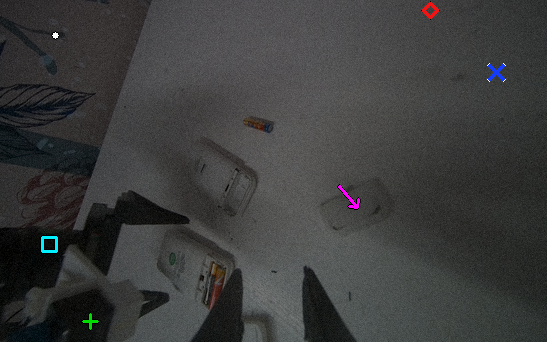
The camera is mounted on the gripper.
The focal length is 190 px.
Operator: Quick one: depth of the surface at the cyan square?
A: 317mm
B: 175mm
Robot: B
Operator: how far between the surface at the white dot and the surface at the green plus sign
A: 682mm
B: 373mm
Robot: A
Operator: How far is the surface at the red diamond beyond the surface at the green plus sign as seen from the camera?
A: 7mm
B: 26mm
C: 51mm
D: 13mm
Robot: C
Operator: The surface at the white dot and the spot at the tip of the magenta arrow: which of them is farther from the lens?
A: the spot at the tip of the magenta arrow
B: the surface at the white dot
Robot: B
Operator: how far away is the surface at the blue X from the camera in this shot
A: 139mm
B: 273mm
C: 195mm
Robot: A
